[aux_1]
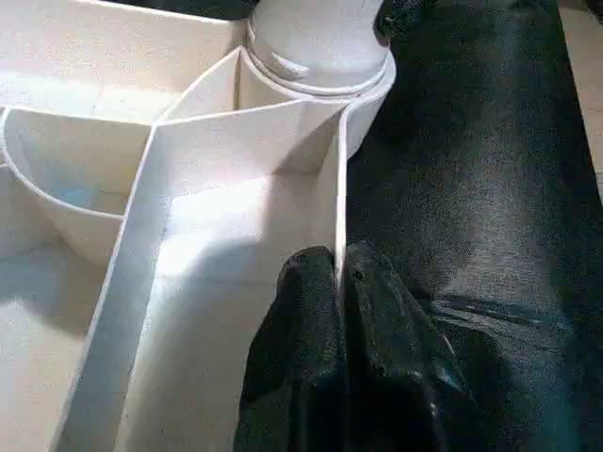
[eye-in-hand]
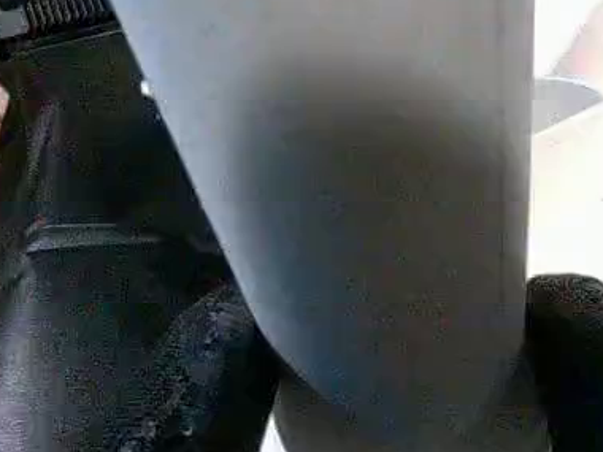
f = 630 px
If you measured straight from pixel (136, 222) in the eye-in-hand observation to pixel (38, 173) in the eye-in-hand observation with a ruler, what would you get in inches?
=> 2.6 inches.
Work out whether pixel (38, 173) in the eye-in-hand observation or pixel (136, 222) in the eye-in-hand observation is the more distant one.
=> Pixel (38, 173) in the eye-in-hand observation.
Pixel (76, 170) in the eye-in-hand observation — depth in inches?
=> 10.7 inches.
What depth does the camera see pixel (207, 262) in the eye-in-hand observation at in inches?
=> 8.5 inches.
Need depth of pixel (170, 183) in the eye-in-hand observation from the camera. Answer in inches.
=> 10.0 inches.
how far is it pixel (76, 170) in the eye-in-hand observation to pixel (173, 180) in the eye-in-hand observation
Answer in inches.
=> 1.8 inches.
